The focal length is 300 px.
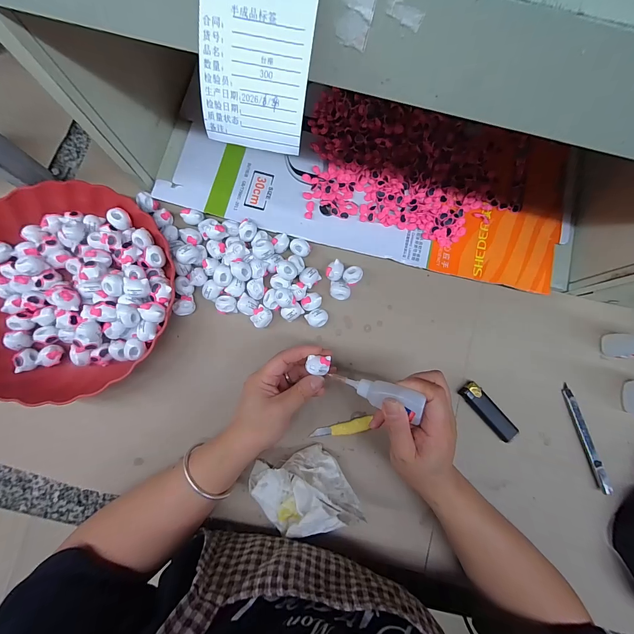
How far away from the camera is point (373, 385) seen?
0.958 feet

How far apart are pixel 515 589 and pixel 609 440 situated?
24.7cm

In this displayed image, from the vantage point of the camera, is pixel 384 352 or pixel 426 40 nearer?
pixel 426 40

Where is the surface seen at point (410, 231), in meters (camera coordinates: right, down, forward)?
(0.121, -0.110, 0.390)

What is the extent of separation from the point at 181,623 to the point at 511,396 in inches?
17.69

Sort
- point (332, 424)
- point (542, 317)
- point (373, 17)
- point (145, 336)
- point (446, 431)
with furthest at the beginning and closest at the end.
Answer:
point (542, 317) > point (332, 424) > point (145, 336) > point (446, 431) > point (373, 17)

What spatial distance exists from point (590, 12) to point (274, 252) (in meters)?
0.308

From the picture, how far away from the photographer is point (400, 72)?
0.168 meters

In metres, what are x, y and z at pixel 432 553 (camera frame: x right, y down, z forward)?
(0.134, 0.274, 0.350)

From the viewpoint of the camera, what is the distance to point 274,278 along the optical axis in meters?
0.372

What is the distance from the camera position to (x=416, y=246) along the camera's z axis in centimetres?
39.0

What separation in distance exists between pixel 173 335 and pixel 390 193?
1.078 feet

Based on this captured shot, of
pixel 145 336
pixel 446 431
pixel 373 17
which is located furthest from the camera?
pixel 145 336

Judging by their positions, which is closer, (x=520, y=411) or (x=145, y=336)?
(x=145, y=336)

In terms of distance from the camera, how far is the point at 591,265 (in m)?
0.362

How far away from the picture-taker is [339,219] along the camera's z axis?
38.8 cm

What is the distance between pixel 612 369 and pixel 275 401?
1.462 feet

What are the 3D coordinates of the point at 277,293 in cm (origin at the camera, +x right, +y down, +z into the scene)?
(-4.7, -2.8, 36.0)

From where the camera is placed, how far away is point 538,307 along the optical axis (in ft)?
1.388

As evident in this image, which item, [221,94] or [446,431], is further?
[446,431]

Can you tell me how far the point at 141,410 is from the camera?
0.367 meters

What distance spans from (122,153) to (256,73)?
263 millimetres

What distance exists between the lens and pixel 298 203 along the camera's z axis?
15.33 inches
